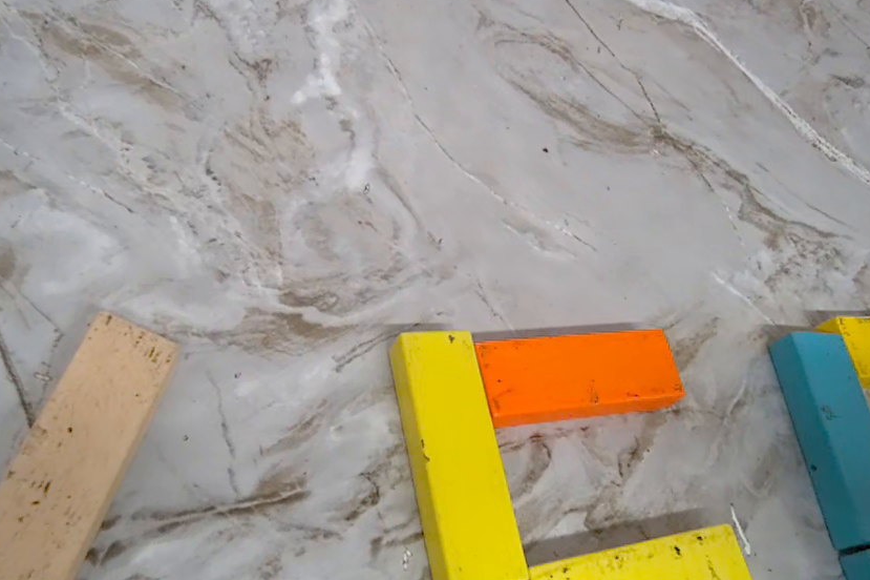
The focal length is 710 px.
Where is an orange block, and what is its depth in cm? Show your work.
Location: (608, 373)
Edge pixels: (575, 335), (584, 417)
Apparent size = √((584 − 575)² + (417 − 335)²) = 82 px
Actual size ≈ 3.1 cm
Depth = focal length × actual size ÷ apparent size = 710 × 3.1 ÷ 82 = 26.8 cm
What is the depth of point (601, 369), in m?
0.281
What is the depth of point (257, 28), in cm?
31.7
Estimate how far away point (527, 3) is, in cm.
37.7
